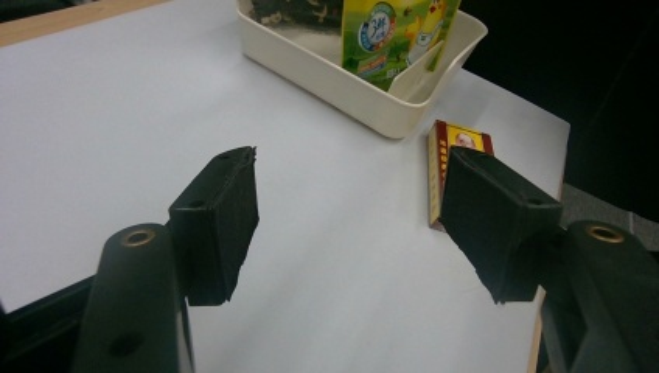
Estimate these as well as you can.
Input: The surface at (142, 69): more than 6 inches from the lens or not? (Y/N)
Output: Y
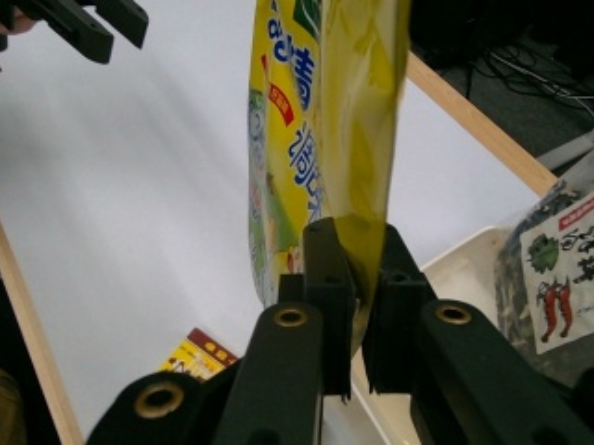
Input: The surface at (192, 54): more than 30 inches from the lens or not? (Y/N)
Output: N
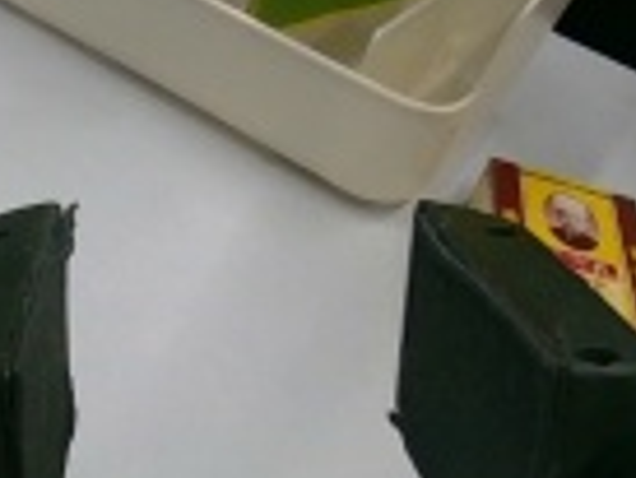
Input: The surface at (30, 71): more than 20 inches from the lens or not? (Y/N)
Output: N
